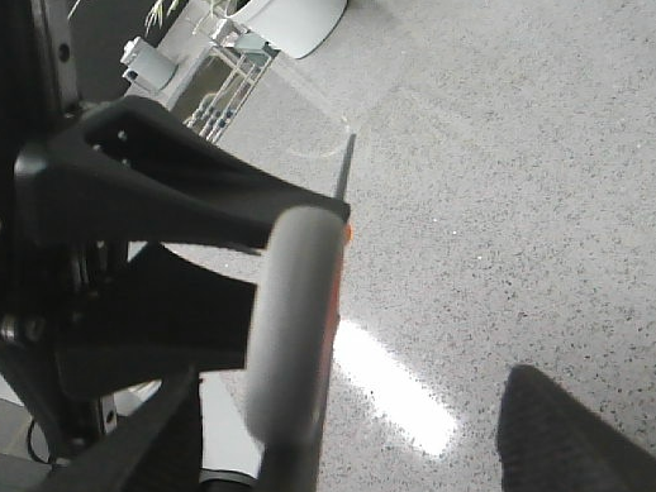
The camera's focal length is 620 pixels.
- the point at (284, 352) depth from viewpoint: 92 millimetres
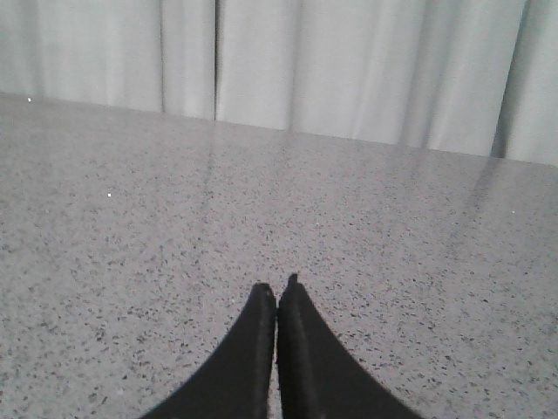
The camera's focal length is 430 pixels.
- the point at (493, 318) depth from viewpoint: 269 millimetres
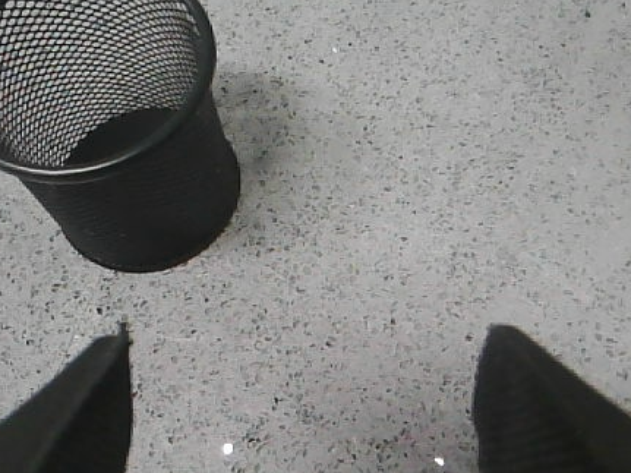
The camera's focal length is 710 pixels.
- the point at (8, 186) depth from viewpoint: 326 millimetres
